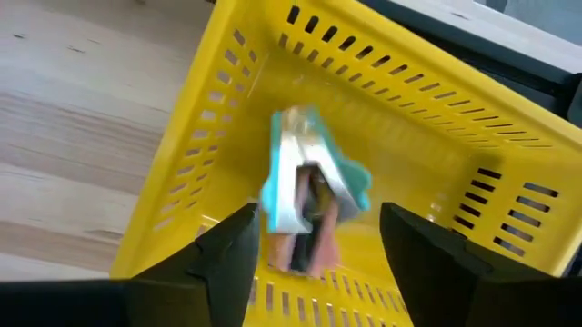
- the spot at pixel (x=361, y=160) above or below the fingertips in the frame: above
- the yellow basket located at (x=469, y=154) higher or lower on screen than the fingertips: higher
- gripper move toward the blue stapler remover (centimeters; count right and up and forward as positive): [-0.7, 2.1, 1.6]
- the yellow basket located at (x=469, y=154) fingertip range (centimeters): 10.0
